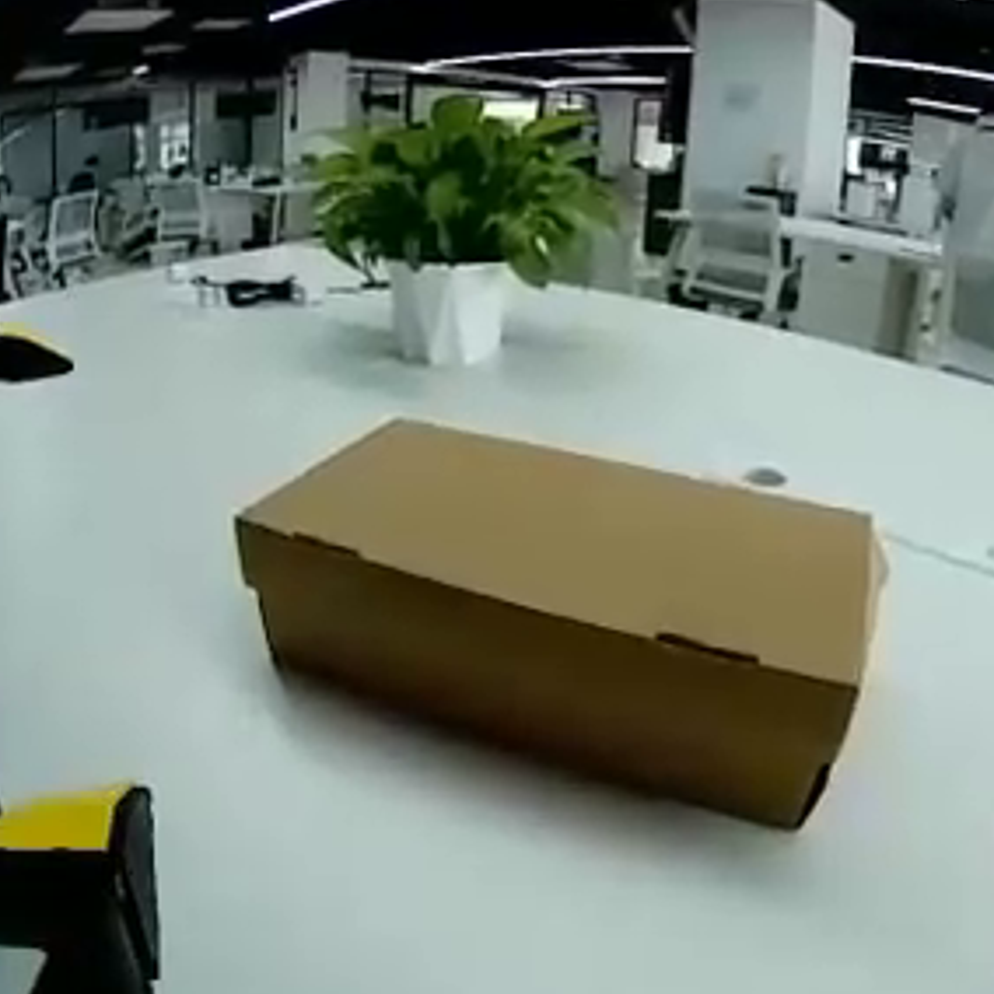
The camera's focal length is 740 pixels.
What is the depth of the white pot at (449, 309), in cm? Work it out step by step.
Real span: about 13.5 cm
Opposite edges: (393, 313), (502, 313)
Apparent span = 502 - 393 = 109 px
Distance from the camera = focal length * real span / apparent span = 740 * 13.5 / 109 = 91.7 cm
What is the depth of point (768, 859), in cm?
28.2
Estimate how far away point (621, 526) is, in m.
0.36
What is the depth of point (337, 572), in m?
0.33
